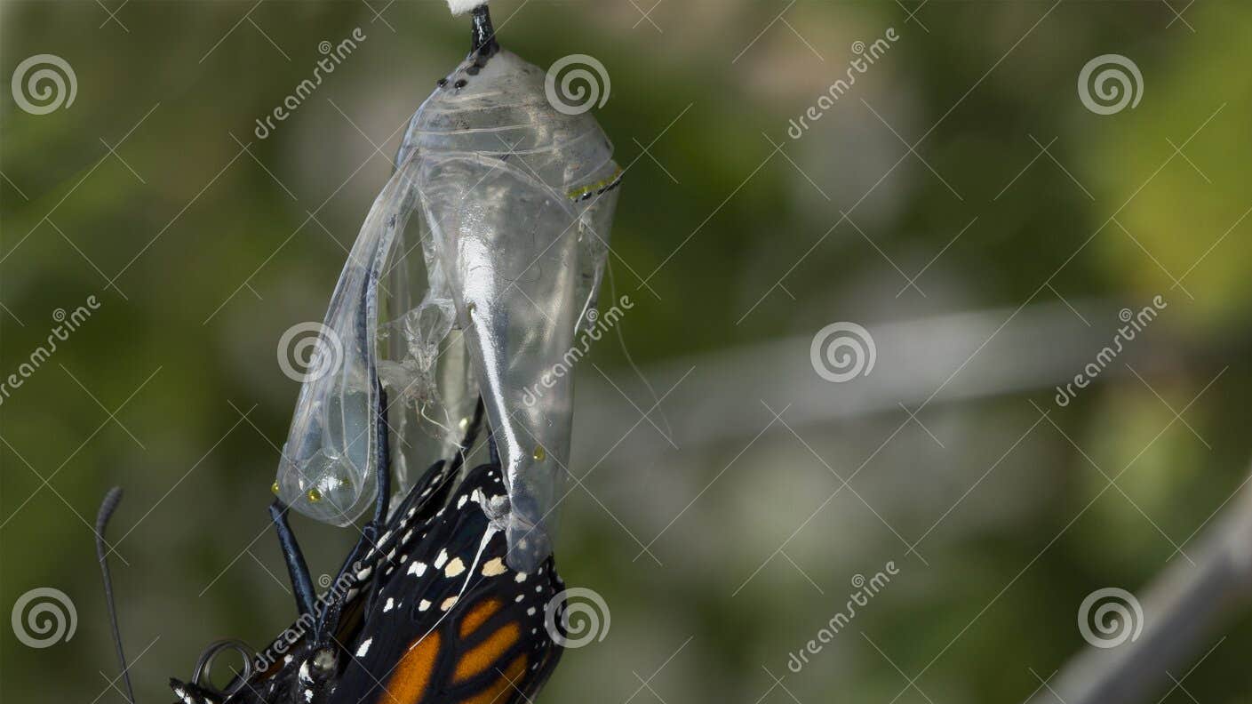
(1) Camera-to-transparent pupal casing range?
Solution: 109 mm
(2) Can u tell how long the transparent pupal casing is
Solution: 25 mm
